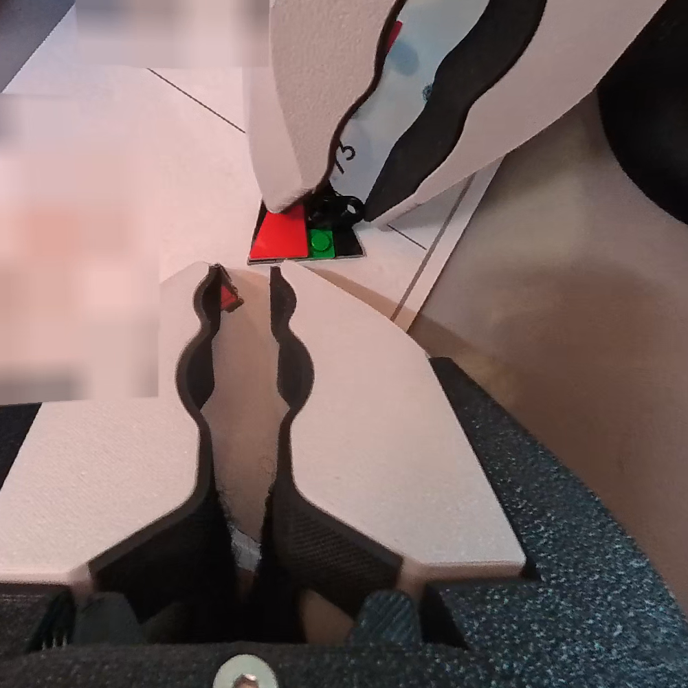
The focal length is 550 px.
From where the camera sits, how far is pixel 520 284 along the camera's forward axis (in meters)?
0.17

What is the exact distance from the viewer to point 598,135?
0.612 ft

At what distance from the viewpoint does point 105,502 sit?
6.8 cm

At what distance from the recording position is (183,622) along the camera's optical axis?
13.2cm

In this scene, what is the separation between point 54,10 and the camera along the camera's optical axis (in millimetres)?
135

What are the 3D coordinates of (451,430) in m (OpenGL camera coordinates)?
(0.014, -0.012, -0.086)

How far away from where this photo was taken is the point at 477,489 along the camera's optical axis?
7.8cm

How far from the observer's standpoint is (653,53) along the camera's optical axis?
0.576 ft

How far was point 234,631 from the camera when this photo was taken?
13.7cm

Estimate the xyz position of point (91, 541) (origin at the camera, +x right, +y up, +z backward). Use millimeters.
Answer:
(-31, -24, -64)

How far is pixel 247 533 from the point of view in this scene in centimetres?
14.1

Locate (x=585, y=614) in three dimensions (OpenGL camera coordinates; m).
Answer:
(0.024, -0.028, -0.066)
